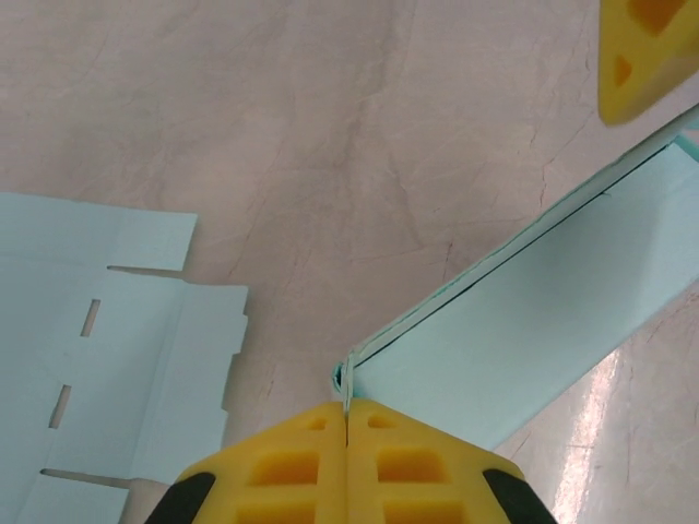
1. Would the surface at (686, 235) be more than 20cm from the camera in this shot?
No.
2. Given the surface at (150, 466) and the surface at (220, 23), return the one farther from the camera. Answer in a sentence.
Checking the surface at (150, 466) against the surface at (220, 23), the farther from the camera turns out to be the surface at (220, 23).
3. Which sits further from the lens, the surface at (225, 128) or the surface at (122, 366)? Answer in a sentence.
Of the two, the surface at (122, 366) and the surface at (225, 128), the farther is the surface at (225, 128).
